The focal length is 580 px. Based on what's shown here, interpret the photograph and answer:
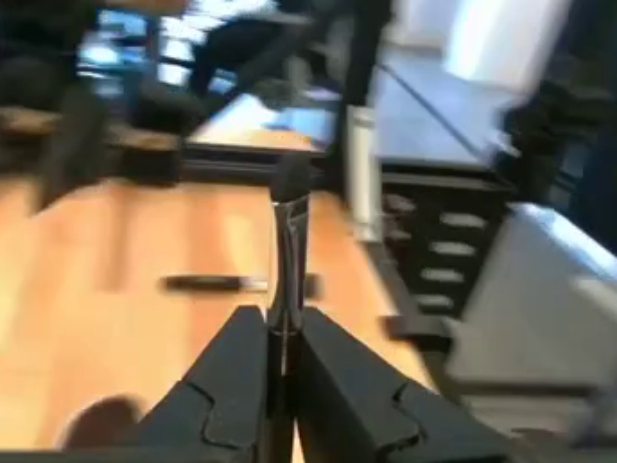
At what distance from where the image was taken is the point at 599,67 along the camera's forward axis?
27.13 inches

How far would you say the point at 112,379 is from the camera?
0.390 m

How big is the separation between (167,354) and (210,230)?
0.618 feet

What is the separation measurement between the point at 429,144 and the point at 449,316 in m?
2.587

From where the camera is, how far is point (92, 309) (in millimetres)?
449

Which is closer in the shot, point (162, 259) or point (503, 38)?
point (162, 259)

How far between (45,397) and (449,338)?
316mm

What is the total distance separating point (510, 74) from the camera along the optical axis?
4.000 meters

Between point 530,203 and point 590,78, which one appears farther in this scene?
point 530,203

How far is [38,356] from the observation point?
0.394 metres

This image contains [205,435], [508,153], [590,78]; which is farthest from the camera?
[508,153]

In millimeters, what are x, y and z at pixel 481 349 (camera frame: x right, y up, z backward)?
(548, -379, -1962)

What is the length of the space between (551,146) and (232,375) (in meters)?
0.739

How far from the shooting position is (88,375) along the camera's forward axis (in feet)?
1.276

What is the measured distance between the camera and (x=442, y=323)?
509mm

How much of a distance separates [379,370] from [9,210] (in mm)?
563

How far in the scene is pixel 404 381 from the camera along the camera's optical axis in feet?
0.252

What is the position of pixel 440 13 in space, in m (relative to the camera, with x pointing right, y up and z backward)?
(1.039, 1.755, -4.865)

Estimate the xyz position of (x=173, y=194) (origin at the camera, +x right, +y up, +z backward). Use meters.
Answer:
(-0.153, 0.041, -0.640)

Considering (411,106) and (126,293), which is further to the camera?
(411,106)

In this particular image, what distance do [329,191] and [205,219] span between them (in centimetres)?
17.1

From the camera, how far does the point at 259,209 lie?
2.118 ft

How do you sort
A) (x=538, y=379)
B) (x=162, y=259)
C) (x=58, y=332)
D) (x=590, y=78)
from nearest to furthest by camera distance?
1. (x=58, y=332)
2. (x=162, y=259)
3. (x=590, y=78)
4. (x=538, y=379)
